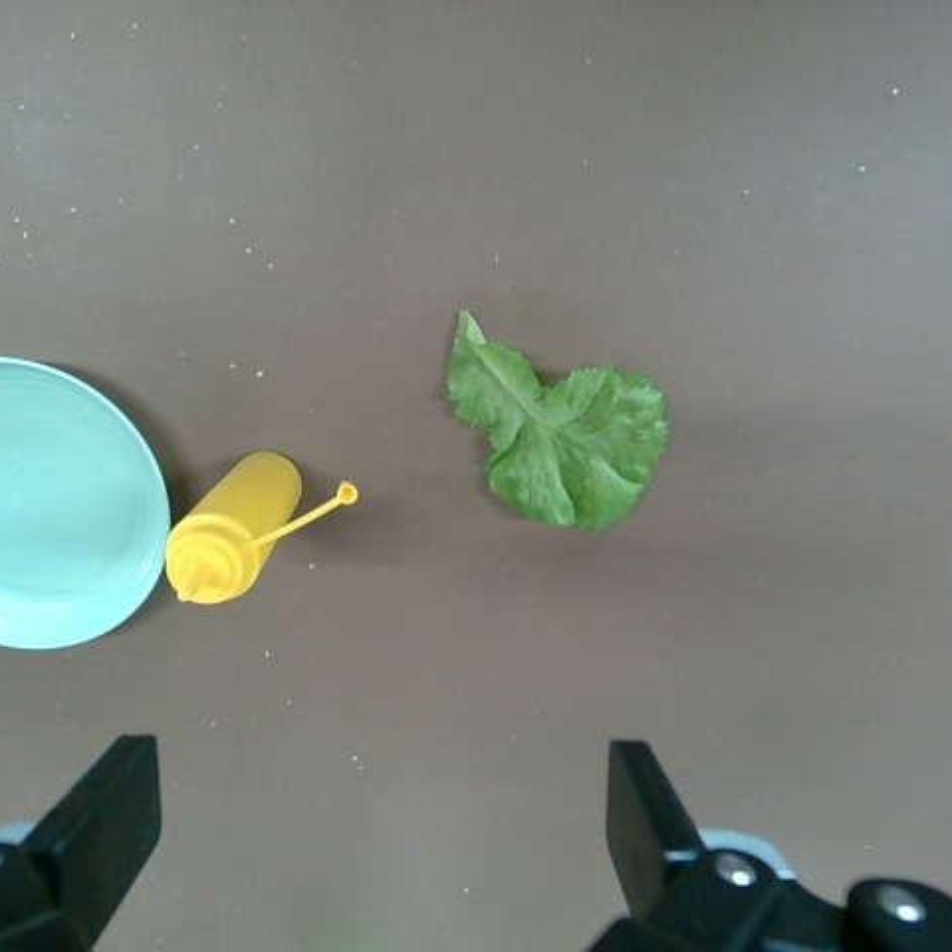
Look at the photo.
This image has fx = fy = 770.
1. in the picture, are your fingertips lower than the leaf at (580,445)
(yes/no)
yes
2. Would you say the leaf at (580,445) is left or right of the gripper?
right
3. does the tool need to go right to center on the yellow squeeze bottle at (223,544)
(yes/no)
no
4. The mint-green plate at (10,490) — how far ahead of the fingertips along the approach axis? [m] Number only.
0.355
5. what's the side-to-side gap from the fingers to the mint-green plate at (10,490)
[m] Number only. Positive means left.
0.275
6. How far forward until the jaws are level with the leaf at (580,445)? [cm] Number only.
35.0
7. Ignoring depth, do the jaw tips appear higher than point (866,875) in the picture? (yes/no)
yes
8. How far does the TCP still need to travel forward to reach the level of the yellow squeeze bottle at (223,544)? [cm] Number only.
21.3
